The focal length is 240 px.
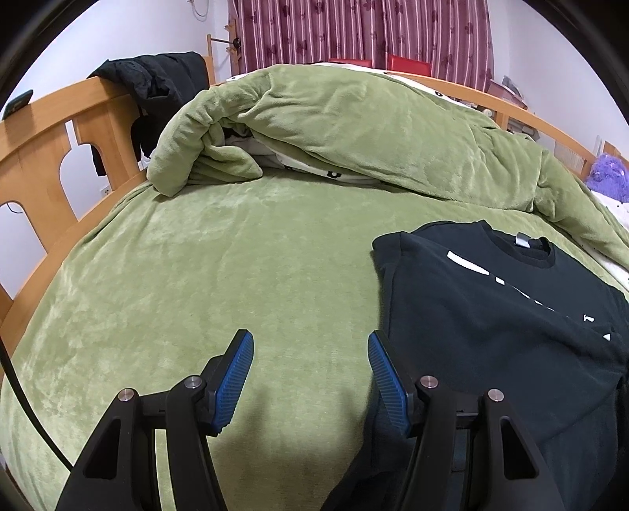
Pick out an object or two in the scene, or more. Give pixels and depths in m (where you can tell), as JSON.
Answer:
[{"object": "black T-shirt", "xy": [491, 314], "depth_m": 0.192}, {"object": "green bed cover", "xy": [235, 256], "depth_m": 0.303}, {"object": "black garment", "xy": [153, 82]}, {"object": "striped curtain", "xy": [354, 31]}, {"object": "heaped green duvet", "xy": [354, 130], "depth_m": 0.393}]

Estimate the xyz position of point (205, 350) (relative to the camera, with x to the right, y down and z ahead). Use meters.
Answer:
(-0.100, 0.073, 0.208)

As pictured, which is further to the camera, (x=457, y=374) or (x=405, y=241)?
(x=405, y=241)

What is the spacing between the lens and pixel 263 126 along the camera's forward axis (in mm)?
397

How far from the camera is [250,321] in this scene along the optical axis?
0.760ft

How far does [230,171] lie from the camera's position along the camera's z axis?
47.1cm

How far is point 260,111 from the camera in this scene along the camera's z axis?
14.73 inches

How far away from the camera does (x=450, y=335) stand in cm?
18.6

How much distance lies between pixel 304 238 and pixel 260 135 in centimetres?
27.7

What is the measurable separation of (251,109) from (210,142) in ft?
0.364

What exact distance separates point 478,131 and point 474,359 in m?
0.572

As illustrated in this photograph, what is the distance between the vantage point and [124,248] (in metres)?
0.341

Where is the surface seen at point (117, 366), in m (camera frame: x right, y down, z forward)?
(-0.211, 0.102, 0.187)

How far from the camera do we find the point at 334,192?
0.417 meters

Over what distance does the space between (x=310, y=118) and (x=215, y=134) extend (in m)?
0.198

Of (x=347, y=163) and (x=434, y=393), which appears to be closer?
(x=434, y=393)

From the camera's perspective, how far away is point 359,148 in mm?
396

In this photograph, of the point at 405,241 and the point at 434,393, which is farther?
the point at 405,241
